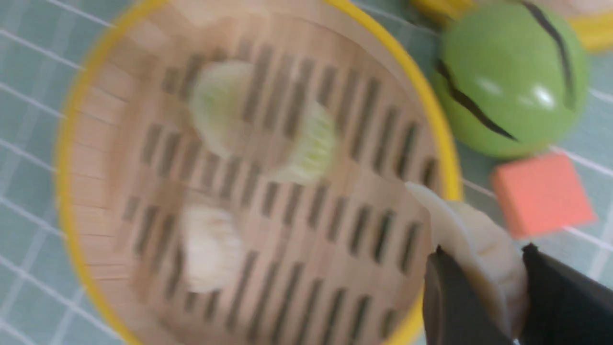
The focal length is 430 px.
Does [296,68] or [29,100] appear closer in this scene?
[296,68]

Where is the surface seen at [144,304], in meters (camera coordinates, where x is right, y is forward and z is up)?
(-0.100, 0.256, -0.073)

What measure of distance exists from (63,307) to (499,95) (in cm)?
30.9

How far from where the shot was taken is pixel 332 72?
0.813 feet

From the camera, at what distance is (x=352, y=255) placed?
0.800 feet

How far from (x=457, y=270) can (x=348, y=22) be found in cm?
15.9

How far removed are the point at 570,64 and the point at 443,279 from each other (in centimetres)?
14.7

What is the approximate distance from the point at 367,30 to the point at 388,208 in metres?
0.094

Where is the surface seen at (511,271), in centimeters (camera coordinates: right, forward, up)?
(4.4, 9.7, -2.0)

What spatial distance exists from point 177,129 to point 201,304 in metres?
0.106

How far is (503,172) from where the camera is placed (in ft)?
0.745

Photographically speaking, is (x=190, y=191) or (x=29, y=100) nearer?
(x=190, y=191)

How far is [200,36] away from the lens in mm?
250

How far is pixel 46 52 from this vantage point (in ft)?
1.086

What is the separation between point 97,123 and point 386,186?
0.555 ft

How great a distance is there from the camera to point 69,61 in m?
0.326

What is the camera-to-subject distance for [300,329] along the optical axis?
0.246m

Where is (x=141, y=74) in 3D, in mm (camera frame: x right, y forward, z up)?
(-102, 257, 63)

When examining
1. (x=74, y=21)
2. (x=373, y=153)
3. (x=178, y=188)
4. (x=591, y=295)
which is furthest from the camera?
(x=74, y=21)

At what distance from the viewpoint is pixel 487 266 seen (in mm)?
97

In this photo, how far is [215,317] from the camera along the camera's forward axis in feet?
0.838

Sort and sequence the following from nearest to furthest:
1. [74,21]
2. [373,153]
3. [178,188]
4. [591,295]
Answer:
[591,295] → [373,153] → [178,188] → [74,21]
